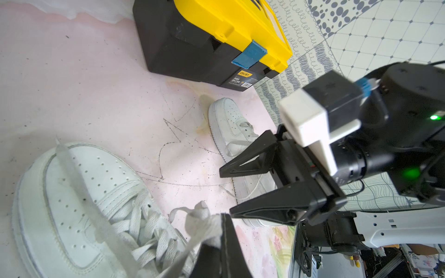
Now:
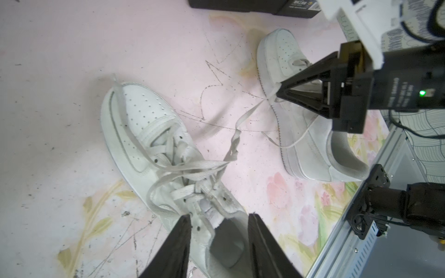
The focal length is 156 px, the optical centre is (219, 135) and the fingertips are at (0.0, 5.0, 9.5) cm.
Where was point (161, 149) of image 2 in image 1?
[123, 226]
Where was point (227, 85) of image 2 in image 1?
[185, 142]
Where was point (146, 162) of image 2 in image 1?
[97, 250]
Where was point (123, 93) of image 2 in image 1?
[70, 157]
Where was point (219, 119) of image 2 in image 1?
[179, 177]
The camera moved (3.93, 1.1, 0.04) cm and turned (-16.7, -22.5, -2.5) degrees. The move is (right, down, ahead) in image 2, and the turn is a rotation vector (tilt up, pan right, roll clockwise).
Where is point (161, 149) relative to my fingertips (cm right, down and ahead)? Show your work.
Same point in image 1: (123, 226)
Lens distortion: small
Without the rotation = (123, 226) rotated by (16.7, 22.5, 2.5) degrees = (197, 163)
Shift in x = 197 - 161 = 36 px
Pixels from centre = 197 - 219 = -22 px
Depth = (focal length * move right - pixels from centre * move ahead) / shift = (156 * 3.93 - (-22) * 0.04) / 36 = (613.08 - (-0.88)) / 36 = 613.96 / 36 = 17.1 cm
Right of the camera = (x - centre x) * depth / focal length = (161 - 219) * 17.1 / 156 = -6.4 cm
Down from the camera = (y - centre y) * depth / focal length = (149 - 135) * 17.1 / 156 = 1.5 cm
From the fingertips = (right, down, depth) - fingertips = (-6.4, 1.5, 17.1) - (0.0, 5.0, 9.5) = (-6.4, -3.5, 7.6) cm
Between the fingers? no
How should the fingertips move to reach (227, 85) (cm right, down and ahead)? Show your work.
Same point in image 1: (185, 142)
Lens distortion: small
Without the rotation = (185, 142) rotated by (16.7, 22.5, 2.5) degrees = (248, 95)
Shift in x = 248 - 227 = 21 px
Pixels from centre = 248 - 219 = 29 px
Depth = (focal length * move right - pixels from centre * move ahead) / shift = (156 * 3.93 - 29 * 0.04) / 21 = (613.08 - 1.16) / 21 = 611.92 / 21 = 29.1 cm
Right of the camera: about 1.5 cm
Down from the camera: about -8.7 cm
From the fingertips = (right, down, depth) - fingertips = (1.5, -8.7, 29.1) - (0.0, 5.0, 9.5) = (1.5, -13.7, 19.6) cm
Between the fingers? no
